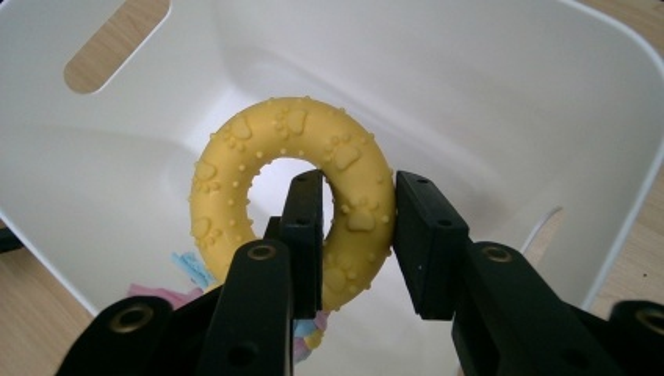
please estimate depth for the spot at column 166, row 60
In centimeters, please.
Depth: 24.0 cm.
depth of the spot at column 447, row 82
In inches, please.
7.8 in.
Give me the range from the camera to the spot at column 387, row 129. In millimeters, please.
The depth is 270 mm.
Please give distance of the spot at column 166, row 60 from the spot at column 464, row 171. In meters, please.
0.230 m or so.
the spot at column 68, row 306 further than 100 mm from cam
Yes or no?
yes
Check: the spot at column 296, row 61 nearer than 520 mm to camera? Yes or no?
yes
